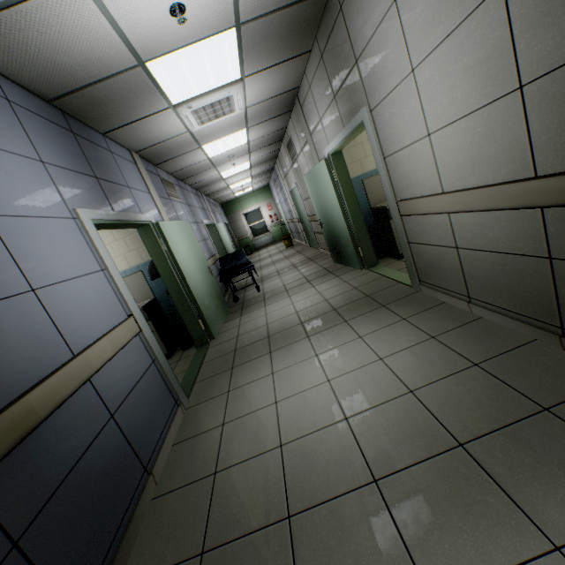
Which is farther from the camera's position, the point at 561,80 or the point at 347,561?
the point at 561,80

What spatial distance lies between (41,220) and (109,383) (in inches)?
50.8

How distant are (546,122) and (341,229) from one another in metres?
3.83

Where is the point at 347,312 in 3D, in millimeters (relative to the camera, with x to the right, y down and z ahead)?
(847, 398, 3688)

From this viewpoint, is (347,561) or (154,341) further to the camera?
(154,341)

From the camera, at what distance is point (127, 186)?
388cm

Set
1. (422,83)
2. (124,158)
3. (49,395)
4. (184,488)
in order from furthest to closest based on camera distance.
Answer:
(124,158) → (422,83) → (184,488) → (49,395)

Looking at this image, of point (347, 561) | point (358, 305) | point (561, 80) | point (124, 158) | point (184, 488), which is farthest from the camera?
point (124, 158)

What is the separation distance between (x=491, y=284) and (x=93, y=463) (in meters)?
3.05

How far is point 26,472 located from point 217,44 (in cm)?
372

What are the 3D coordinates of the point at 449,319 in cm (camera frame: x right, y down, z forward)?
(158, 35, 267)

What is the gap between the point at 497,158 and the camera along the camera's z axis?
5.84 ft

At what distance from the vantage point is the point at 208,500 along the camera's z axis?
70.8 inches

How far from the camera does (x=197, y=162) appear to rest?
21.7 feet

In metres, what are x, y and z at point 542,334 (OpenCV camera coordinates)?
(1.80, 0.36, 1.95)

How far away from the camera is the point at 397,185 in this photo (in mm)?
3033

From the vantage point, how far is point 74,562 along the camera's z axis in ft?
4.49

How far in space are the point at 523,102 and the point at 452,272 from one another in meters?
1.51

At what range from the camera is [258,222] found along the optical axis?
16.9 meters

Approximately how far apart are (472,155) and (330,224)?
12.3 ft

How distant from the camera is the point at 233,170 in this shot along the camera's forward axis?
898 cm

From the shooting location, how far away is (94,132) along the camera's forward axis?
355 centimetres

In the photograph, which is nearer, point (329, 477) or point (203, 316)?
point (329, 477)
